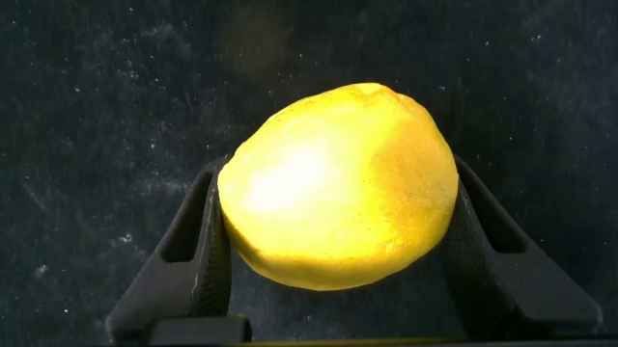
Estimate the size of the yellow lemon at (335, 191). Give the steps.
Physical size ≈ 6.9 cm
Opposite edges: (231, 239), (445, 141)
Apparent size = √((445 − 231)² + (239 − 141)²) = 235 px
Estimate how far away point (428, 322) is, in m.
0.15
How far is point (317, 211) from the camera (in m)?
0.08
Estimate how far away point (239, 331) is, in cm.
6.1
